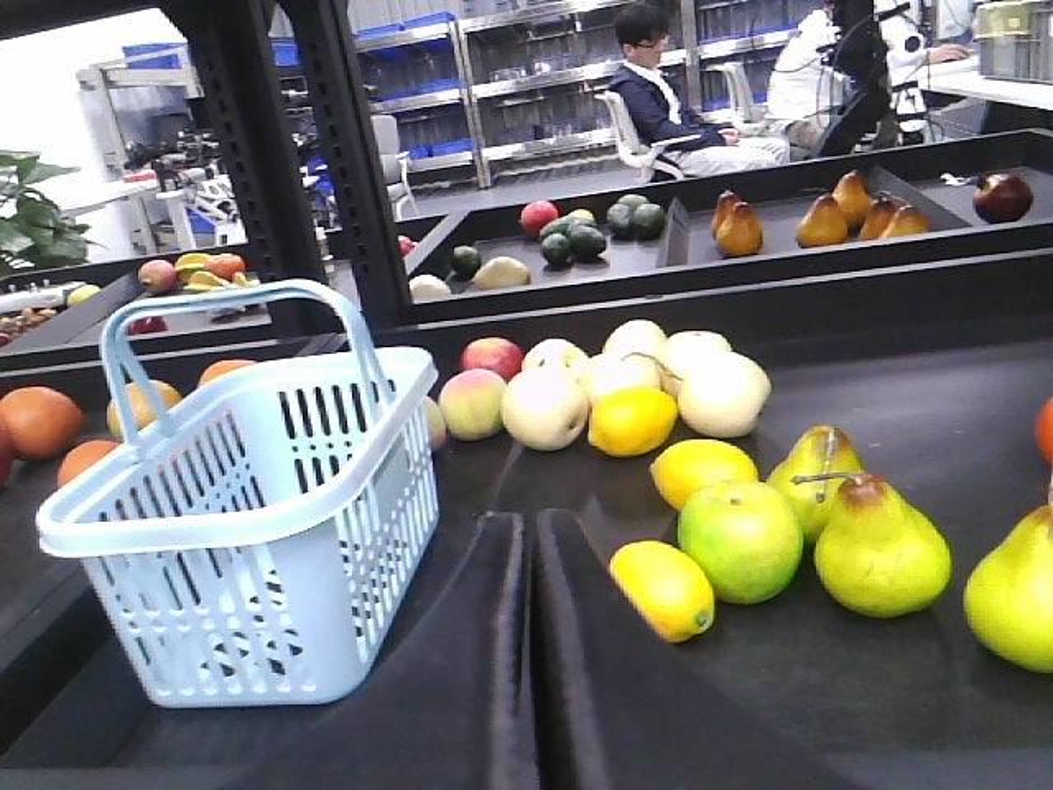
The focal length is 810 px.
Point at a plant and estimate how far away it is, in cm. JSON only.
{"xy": [38, 237], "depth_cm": 273.2}
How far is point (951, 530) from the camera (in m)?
0.579
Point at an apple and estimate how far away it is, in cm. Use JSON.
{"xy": [543, 404], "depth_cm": 77.0}
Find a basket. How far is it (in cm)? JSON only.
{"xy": [254, 527], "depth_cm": 43.8}
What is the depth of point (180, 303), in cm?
51.4
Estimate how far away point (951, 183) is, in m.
1.566
